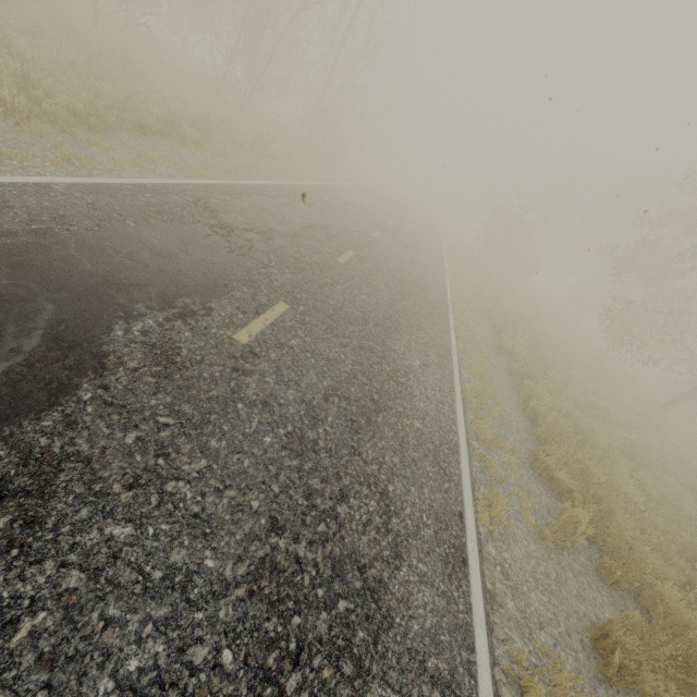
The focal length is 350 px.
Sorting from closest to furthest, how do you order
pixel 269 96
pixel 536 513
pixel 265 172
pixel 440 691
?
pixel 440 691
pixel 536 513
pixel 265 172
pixel 269 96

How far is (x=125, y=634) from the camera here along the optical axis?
192 centimetres

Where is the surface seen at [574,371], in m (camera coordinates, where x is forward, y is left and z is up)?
(13.59, -8.81, -0.91)

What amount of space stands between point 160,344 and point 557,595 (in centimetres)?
562

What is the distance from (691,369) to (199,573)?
27795 mm

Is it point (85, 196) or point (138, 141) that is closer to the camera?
point (85, 196)

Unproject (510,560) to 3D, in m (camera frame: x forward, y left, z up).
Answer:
(4.42, -2.05, -2.69)

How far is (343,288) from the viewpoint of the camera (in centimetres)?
753

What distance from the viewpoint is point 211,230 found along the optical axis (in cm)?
628

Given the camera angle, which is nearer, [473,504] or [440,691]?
[440,691]

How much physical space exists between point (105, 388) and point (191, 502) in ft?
4.02

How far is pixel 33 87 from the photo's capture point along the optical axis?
705 centimetres

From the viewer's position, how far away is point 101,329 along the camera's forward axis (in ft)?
11.0

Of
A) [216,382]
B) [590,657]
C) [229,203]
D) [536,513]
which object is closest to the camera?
[216,382]

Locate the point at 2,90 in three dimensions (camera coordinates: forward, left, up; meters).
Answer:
(6.05, 6.01, 4.47)

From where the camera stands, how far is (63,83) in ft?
25.6

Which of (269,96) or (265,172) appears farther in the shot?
(269,96)

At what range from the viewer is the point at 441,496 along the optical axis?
4.34m

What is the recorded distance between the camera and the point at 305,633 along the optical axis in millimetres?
2410

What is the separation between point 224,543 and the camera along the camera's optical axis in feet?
8.30

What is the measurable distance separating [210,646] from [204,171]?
9488mm

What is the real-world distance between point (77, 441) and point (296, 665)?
7.01 feet
